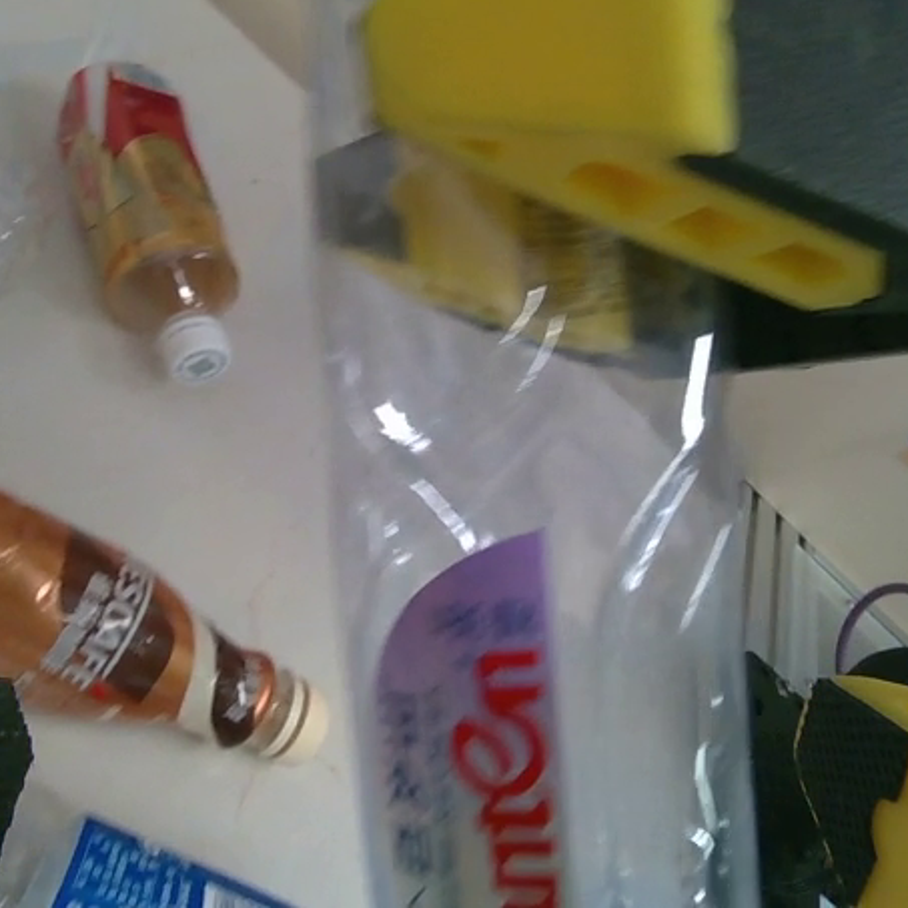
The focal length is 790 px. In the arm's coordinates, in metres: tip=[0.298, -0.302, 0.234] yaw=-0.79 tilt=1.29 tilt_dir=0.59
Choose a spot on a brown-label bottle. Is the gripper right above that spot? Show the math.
Brown-label bottle: at (53, 618)
Going straight down, the gripper lands: below the image
Offset right in the image ≈ -0.025 m
Offset up in the image ≈ 0.087 m
Image right, in the arm's axes = (cos(yaw), sin(yaw)) = (cos(-0.79), sin(-0.79)) = (0.704, -0.710)
Image up, in the arm's axes = (-sin(yaw), cos(yaw)) = (0.710, 0.704)
Move = offset right × image right + offset up × image up = -0.025 × (0.704, -0.710) + 0.087 × (0.710, 0.704) = (0.044, 0.079) m
Goal = tip + move = (0.298, -0.302) + (0.044, 0.079) = (0.342, -0.223) m
Distance to move = √(0.044² + 0.079²) = 0.090 m
Lined up (within 0.02 m)? 0.090 ≥ 0.02, so no
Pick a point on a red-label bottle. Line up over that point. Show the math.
Red-label bottle: at (143, 217)
Going straight down, the gripper lands: below the image
Offset right in the image ≈ -0.047 m
Offset up in the image ≈ 0.289 m
Image right, in the arm's axes = (cos(yaw), sin(yaw)) = (cos(-0.79), sin(-0.79)) = (0.704, -0.710)
Image up, in the arm's axes = (-sin(yaw), cos(yaw)) = (0.710, 0.704)
Move = offset right × image right + offset up × image up = -0.047 × (0.704, -0.710) + 0.289 × (0.710, 0.704) = (0.172, 0.237) m
Goal = tip + move = (0.298, -0.302) + (0.172, 0.237) = (0.470, -0.065) m
Distance to move = √(0.172² + 0.237²) = 0.293 m
Already lined up (within 0.02 m)? 0.293 ≥ 0.02, so no
